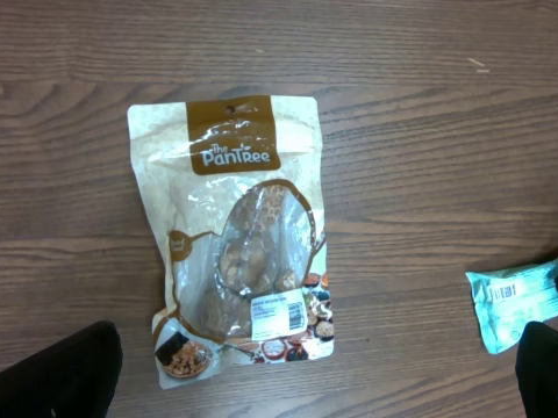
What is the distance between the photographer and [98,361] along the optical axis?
0.293 feet

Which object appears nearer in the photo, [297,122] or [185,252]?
[185,252]

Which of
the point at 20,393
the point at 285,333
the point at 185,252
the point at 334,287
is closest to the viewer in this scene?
the point at 20,393

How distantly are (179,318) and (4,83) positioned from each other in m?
0.227

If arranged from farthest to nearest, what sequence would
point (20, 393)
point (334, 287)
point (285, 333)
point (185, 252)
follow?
point (334, 287), point (285, 333), point (185, 252), point (20, 393)

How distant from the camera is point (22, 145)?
31.2cm

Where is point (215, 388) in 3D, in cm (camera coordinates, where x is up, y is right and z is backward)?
(-15.8, -5.5, -33.6)

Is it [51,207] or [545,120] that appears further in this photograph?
[545,120]

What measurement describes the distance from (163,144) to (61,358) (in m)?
0.234

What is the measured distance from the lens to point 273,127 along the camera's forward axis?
31.4cm

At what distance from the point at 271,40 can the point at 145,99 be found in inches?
4.63

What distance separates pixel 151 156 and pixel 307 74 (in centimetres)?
15.1

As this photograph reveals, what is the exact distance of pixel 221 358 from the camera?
12.26 inches

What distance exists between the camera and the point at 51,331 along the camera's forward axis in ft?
1.050

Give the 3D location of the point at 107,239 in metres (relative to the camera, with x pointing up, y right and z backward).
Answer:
(-0.025, -0.139, -0.322)

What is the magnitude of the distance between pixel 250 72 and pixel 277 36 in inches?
1.58

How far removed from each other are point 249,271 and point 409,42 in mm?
256

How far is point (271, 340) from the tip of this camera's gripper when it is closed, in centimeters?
23.7

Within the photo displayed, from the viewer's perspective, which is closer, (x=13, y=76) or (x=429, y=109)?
(x=13, y=76)

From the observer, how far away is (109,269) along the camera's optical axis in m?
0.323

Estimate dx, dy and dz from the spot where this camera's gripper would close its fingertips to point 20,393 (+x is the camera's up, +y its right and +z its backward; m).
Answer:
(0.003, -0.052, 0.027)

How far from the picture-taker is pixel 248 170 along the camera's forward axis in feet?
0.995

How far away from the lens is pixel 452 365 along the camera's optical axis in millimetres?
361

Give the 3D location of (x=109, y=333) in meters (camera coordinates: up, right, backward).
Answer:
(-0.030, -0.041, -0.095)

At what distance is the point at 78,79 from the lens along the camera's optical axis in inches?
12.39

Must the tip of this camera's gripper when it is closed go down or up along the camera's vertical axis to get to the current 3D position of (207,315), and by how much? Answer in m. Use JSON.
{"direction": "down", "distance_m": 0.050}

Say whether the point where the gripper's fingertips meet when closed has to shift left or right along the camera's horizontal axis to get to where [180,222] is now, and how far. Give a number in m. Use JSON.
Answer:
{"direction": "left", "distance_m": 0.081}
